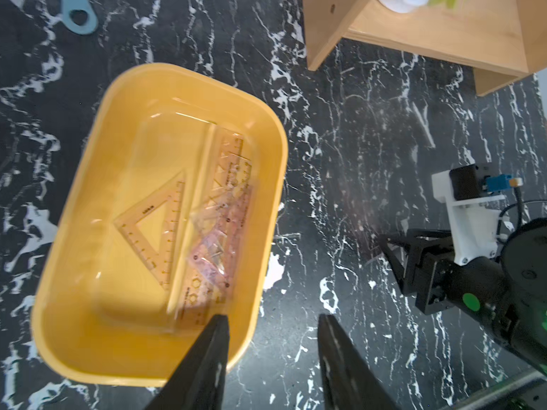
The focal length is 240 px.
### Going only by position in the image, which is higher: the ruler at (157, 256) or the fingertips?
The ruler at (157, 256).

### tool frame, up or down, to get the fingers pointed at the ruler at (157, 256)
Down.

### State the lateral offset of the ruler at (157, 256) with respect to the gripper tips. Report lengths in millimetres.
121 millimetres to the left.

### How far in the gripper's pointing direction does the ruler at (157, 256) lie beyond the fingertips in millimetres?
128 millimetres.

